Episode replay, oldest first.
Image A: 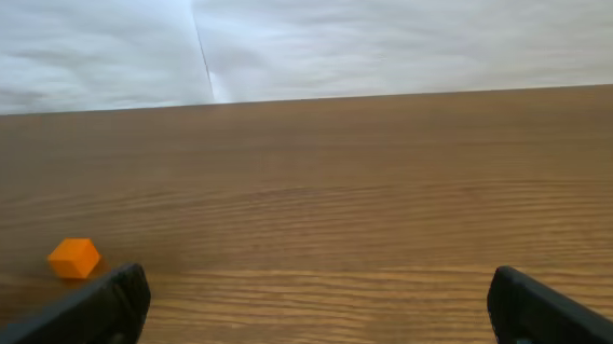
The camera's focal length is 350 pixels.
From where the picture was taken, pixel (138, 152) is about 52.9 centimeters away.
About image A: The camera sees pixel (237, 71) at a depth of 62.1 centimeters.
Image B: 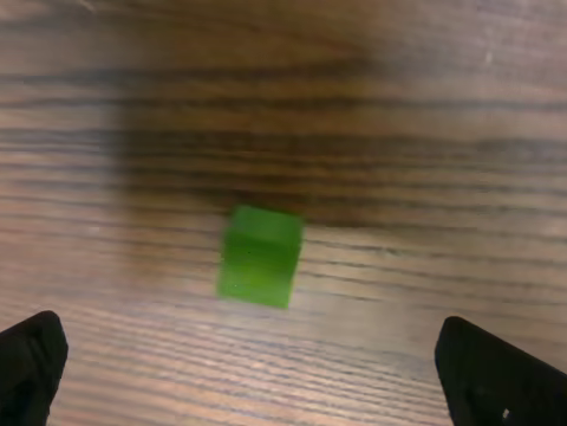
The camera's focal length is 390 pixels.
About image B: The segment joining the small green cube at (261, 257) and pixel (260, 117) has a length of 5.0 centimeters.
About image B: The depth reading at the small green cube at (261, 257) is 12.8 centimeters.
